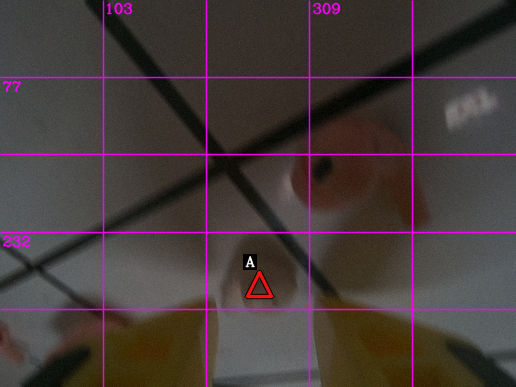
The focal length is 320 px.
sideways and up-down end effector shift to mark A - 0.001 meters left and 0.009 meters up
